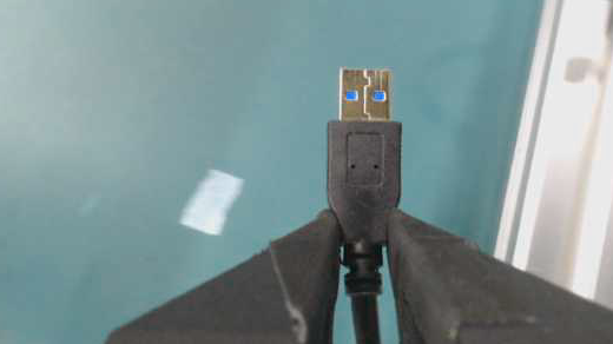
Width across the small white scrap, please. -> My estimate is 1.1 cm.
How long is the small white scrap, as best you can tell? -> Looks like 1.8 cm.
